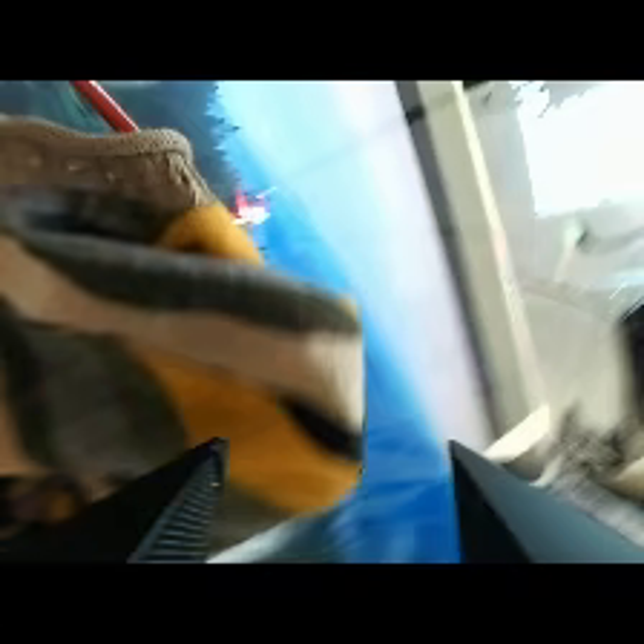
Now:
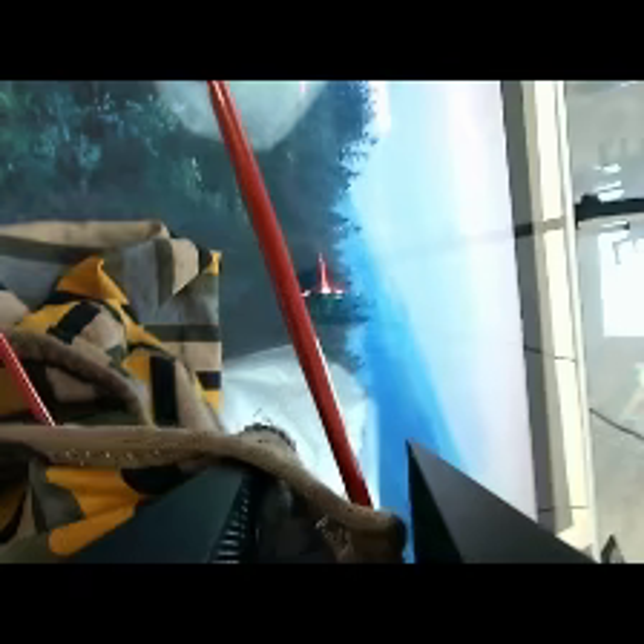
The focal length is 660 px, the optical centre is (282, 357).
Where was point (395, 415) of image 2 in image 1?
hidden
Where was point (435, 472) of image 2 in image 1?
on the gripper
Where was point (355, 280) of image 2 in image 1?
[236, 177]
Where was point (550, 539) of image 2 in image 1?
on the gripper
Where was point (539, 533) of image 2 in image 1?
on the gripper
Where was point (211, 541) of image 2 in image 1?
on the gripper
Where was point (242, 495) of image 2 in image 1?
on the gripper
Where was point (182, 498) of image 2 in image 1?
on the gripper
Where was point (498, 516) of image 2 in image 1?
on the gripper
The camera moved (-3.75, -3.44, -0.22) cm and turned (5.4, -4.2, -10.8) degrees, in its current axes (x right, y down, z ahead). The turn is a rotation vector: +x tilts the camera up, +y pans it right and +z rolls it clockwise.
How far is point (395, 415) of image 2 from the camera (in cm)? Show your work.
In image 1: hidden, so can't triangulate
Depth by eye ≈ 62.3 cm
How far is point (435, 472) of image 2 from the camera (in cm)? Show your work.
In image 1: it moves with the camera, so can't triangulate
Depth by eye ≈ 14.1 cm
